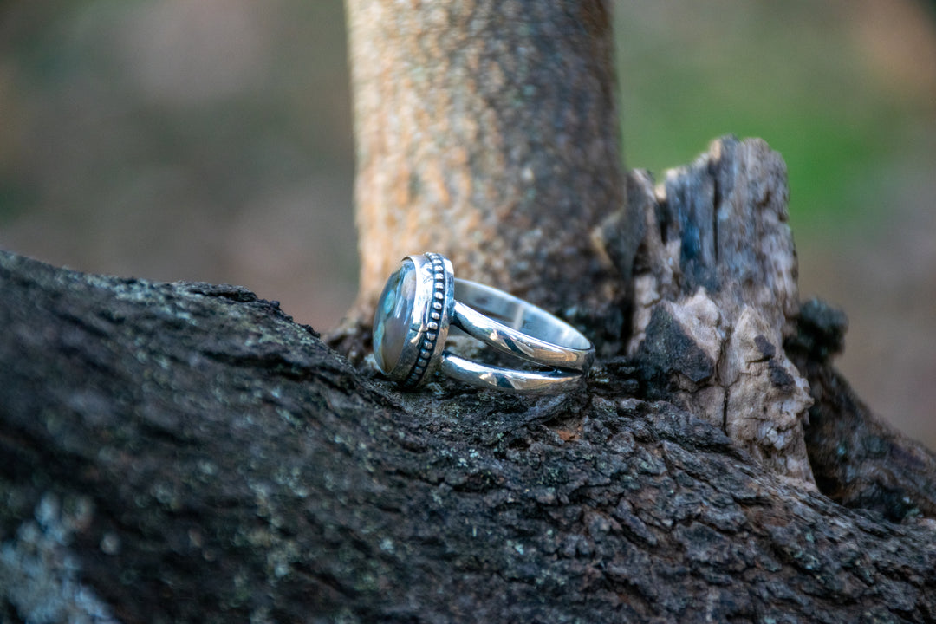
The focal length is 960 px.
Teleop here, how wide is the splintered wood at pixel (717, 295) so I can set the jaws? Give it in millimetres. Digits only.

21

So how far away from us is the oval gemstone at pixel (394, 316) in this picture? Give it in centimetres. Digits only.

11.2

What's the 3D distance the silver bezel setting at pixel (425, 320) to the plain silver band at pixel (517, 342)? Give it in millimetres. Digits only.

11

